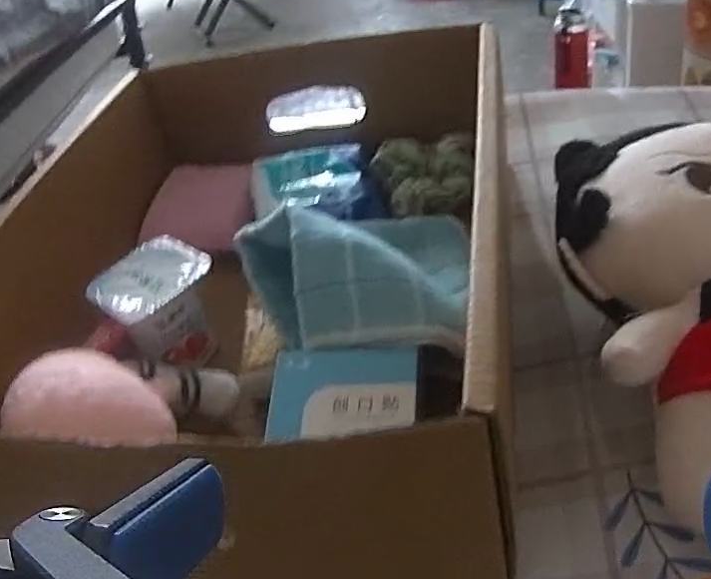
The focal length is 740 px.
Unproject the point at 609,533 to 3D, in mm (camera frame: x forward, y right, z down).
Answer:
(292, 105, 104)

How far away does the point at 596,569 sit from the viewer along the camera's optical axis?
0.280 metres

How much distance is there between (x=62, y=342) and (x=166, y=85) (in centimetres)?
23.0

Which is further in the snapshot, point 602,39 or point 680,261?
point 602,39

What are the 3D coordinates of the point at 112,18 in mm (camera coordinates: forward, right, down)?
(1385, -502, -536)

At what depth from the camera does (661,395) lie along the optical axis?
0.290 meters

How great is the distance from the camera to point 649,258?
30.8 centimetres

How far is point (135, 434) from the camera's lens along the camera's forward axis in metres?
0.331

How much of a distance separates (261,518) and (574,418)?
16.6 cm

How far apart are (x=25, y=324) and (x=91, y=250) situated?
89 millimetres

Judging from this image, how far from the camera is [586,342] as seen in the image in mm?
386

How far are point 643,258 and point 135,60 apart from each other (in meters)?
1.447

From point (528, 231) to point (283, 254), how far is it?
0.167m

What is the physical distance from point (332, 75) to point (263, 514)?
0.370 m

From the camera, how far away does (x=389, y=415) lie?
323 mm

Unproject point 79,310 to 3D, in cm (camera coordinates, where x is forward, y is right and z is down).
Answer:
(46.0, -17.8, 1.3)

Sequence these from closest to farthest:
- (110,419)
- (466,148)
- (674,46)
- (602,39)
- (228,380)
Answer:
(110,419) → (228,380) → (466,148) → (674,46) → (602,39)

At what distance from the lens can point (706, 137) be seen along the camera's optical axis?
328 millimetres

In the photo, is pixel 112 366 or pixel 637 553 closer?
pixel 637 553

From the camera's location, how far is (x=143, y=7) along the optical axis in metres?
2.712

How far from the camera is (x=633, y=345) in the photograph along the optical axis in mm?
283

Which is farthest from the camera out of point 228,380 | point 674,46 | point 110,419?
point 674,46

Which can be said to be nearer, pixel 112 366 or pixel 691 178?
pixel 691 178
